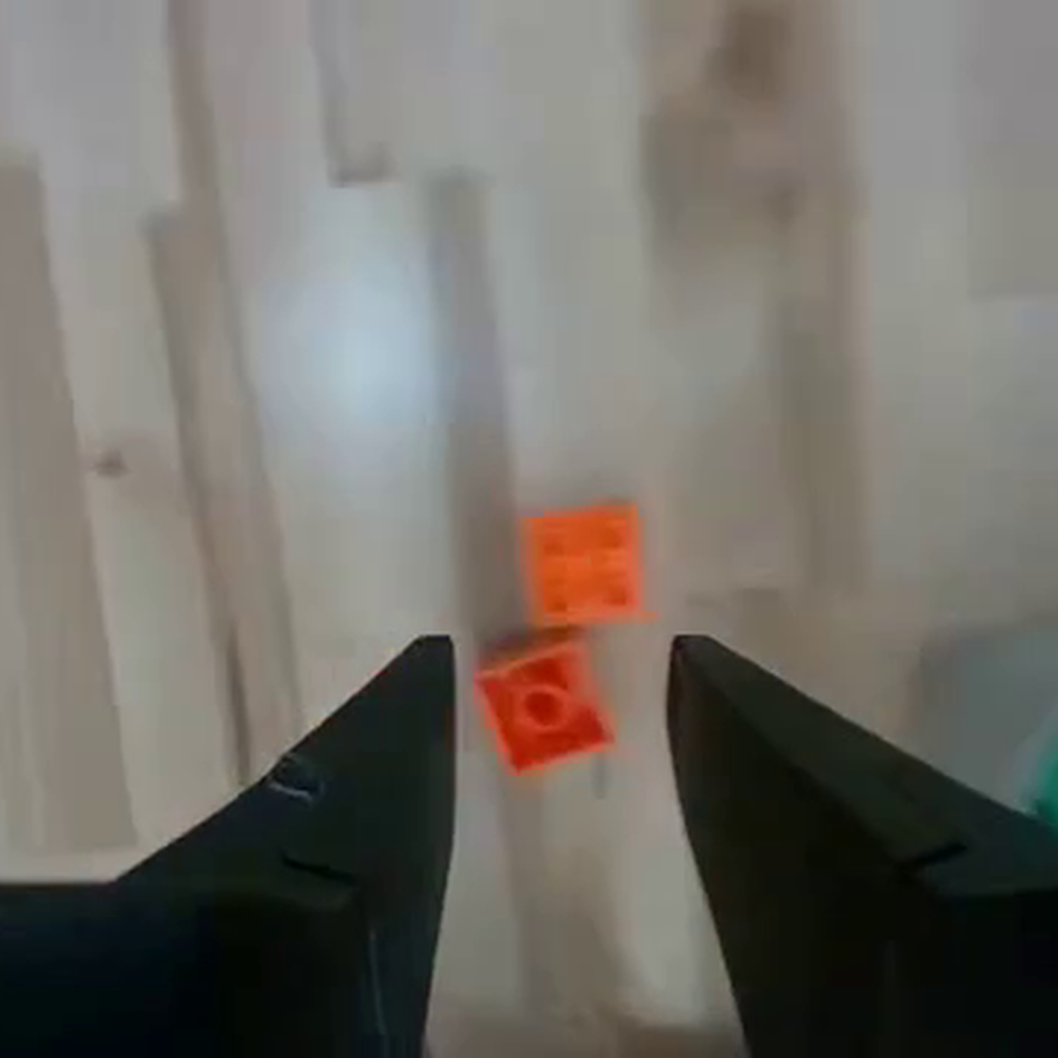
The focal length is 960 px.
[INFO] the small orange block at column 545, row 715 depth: 0.270 m
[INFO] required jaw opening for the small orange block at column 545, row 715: 0.031 m
